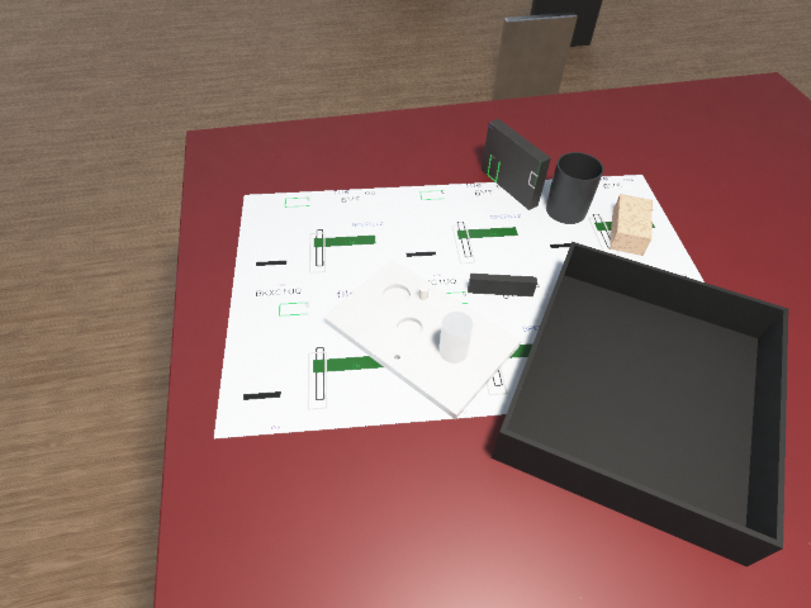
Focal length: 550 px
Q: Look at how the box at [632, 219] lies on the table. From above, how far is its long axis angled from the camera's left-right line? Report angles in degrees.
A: Roughly 74°
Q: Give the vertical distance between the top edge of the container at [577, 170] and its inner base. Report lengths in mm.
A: Roughly 61 mm
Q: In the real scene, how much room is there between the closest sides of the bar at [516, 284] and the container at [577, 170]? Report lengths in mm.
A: Roughly 116 mm
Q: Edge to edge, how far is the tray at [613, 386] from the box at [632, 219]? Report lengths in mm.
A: Roughly 61 mm
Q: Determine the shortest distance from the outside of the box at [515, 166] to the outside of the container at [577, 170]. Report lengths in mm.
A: Roughly 8 mm
